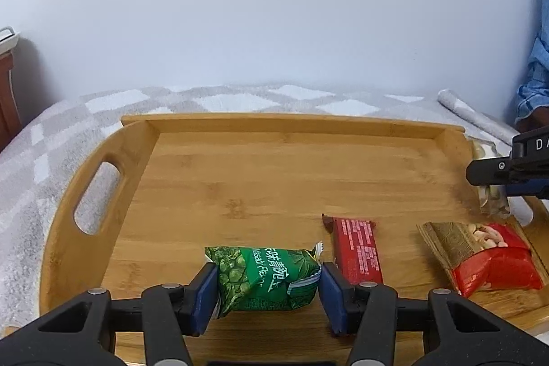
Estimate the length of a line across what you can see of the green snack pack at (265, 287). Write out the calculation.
Physical size ≈ 2.8 cm
Edges: (263, 247), (267, 311)
Size in the image = √((267 - 263)² + (311 - 247)²) = 64 px
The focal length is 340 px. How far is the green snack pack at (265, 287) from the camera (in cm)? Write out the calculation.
Distance from the camera = focal length × physical size / size in the image = 340 × 2.8 / 64 = 14.9 cm
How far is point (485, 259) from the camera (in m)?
0.165
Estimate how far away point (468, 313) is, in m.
0.080
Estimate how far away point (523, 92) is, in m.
0.505
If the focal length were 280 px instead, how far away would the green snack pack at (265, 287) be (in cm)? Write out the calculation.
Distance from the camera = focal length × physical size / size in the image = 280 × 2.8 / 64 = 12.2 cm
